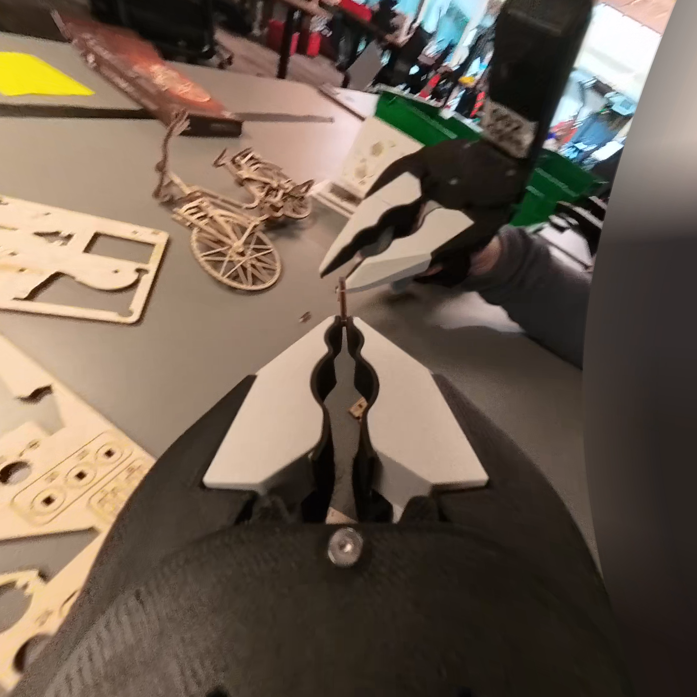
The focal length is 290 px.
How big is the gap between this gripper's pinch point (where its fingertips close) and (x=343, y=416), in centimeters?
6.7

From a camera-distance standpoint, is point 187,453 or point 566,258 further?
point 566,258

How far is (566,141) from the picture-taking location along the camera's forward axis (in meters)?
4.066

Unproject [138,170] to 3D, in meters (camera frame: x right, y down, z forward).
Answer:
(-0.186, -0.158, 0.259)

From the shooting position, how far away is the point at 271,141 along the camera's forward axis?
0.412 metres

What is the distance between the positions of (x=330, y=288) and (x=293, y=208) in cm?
10.6

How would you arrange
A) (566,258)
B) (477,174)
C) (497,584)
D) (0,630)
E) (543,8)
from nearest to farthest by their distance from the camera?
1. (497,584)
2. (0,630)
3. (543,8)
4. (477,174)
5. (566,258)

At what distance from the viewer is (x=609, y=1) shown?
4.223 m

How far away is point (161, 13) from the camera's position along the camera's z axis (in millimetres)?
1414

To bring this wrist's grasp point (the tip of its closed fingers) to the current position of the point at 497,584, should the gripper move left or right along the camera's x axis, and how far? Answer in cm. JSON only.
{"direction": "right", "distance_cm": 2.3}

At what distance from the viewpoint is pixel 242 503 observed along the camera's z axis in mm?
60

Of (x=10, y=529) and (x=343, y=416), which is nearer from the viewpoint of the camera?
(x=10, y=529)

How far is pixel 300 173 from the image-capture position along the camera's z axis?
0.382 meters

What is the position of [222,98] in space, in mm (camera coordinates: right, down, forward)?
(-190, -377, 440)

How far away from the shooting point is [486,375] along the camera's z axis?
266 millimetres

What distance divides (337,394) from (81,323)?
0.149m

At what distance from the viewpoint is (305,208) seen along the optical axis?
31.8 cm

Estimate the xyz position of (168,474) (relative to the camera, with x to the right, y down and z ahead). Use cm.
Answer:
(-4.0, 2.8, 6.5)

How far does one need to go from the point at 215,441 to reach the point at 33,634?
0.096m

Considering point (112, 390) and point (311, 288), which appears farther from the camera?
point (311, 288)

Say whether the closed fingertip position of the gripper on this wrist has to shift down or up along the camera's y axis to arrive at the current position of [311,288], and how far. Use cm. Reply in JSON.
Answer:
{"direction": "up", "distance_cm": 3.6}

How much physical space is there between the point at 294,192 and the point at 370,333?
24.6 centimetres

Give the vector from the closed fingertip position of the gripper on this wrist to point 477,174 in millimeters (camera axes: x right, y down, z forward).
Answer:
(91, -108, 55)

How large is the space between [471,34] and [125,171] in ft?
21.735

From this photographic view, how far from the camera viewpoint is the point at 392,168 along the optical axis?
0.217 meters

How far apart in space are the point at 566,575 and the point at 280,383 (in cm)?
7.7

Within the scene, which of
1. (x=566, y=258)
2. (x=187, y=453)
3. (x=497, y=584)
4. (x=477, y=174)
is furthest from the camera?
(x=566, y=258)
